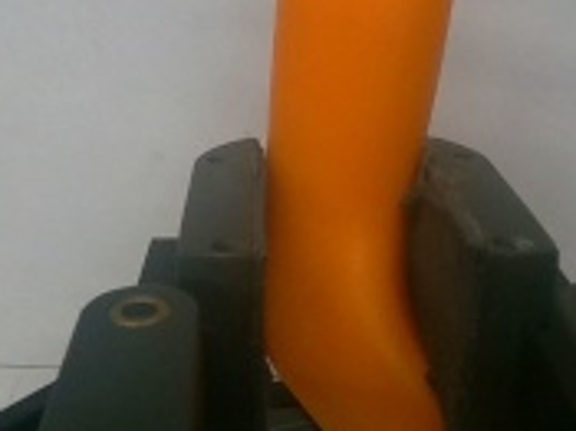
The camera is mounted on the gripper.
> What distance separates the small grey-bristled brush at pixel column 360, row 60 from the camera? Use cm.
8.4cm
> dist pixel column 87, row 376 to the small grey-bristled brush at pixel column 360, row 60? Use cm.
4.7cm
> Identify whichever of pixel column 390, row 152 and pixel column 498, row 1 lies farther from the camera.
Pixel column 498, row 1
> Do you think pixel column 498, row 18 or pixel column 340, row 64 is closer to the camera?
Pixel column 340, row 64
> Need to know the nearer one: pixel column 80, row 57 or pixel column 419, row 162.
Pixel column 419, row 162
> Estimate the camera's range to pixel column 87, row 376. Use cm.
6.2cm
